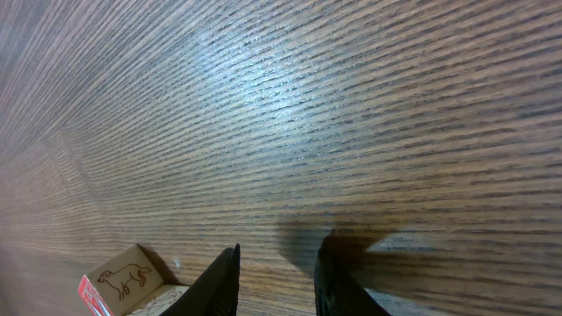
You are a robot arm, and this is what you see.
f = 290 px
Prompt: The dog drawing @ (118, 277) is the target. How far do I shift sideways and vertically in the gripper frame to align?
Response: 8.5 centimetres left, 4.9 centimetres down

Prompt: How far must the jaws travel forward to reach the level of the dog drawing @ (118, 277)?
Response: 3.7 centimetres

